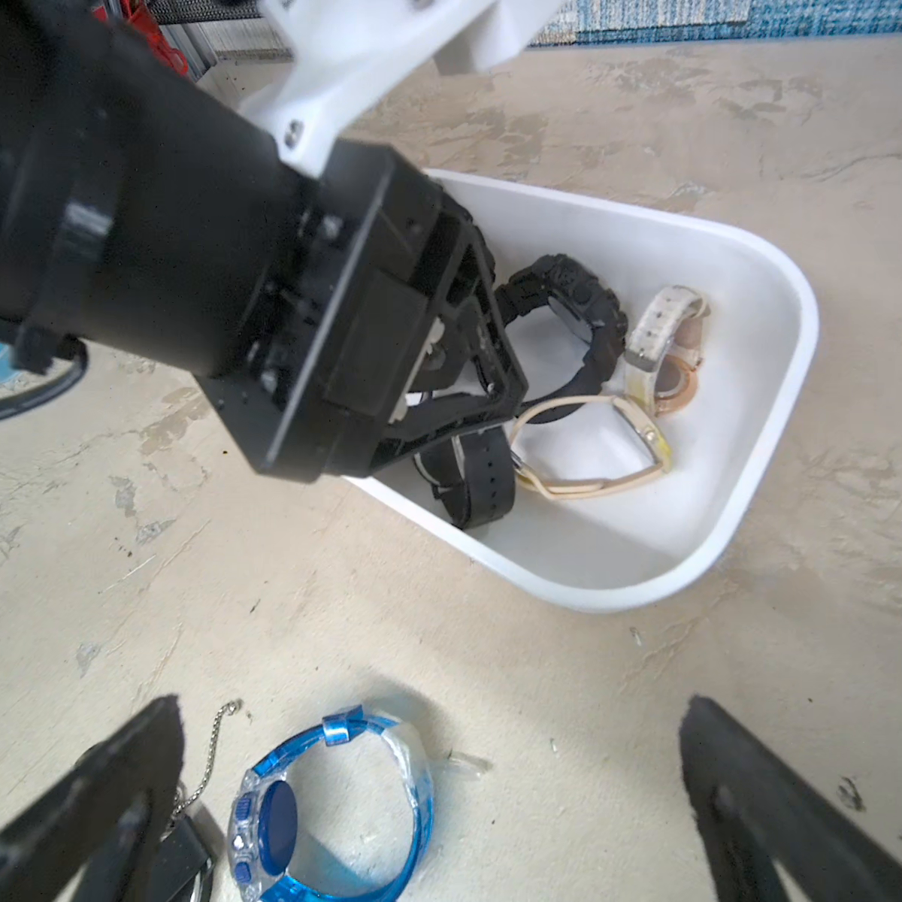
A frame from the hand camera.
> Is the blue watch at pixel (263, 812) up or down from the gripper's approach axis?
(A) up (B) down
B
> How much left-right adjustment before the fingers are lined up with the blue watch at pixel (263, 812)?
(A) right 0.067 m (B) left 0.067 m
B
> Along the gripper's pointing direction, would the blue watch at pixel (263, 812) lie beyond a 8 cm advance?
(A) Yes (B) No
B
